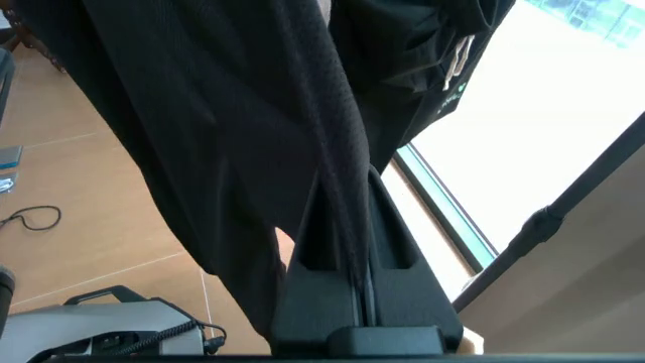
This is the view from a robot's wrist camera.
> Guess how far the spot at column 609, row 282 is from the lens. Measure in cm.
60.9
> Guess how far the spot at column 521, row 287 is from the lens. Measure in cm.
82.8
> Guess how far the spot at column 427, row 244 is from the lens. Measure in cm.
129.2
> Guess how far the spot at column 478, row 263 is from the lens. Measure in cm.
119.6
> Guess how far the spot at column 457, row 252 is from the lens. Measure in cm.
127.3
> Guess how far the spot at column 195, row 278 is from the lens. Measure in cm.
116.4
